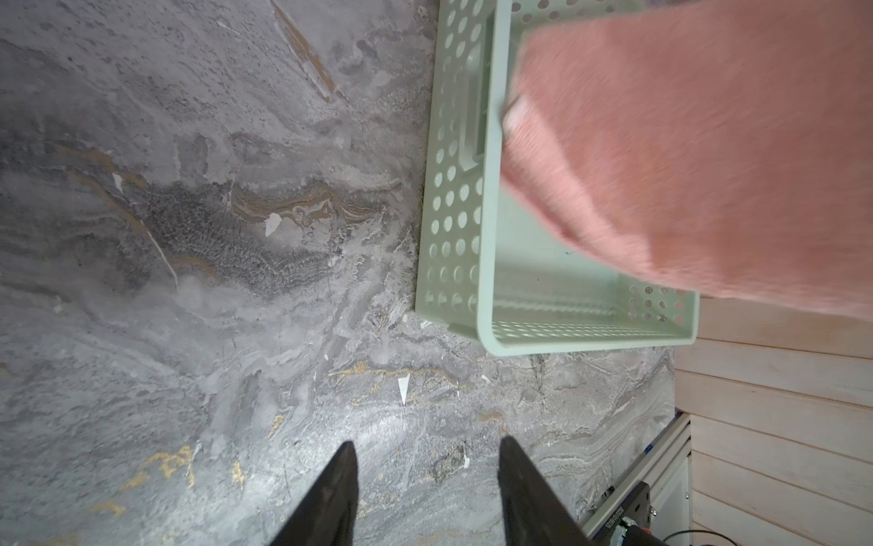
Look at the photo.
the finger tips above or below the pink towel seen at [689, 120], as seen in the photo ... below
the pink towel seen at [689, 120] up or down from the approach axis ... up
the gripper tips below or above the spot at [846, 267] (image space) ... below
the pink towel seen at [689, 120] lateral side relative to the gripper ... right
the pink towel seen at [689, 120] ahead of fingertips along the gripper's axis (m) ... 0.114
